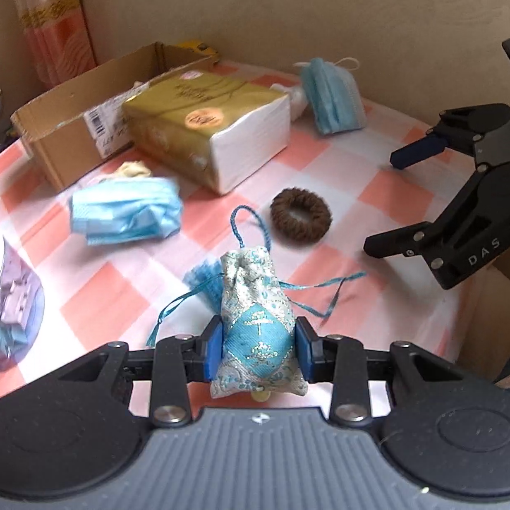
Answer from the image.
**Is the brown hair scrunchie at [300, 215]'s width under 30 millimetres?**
No

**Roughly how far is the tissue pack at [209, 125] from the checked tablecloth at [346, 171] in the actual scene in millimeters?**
128 millimetres

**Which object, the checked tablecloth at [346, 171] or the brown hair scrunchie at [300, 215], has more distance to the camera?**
The checked tablecloth

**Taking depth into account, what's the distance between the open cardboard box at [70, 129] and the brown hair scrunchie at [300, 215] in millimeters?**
224 millimetres

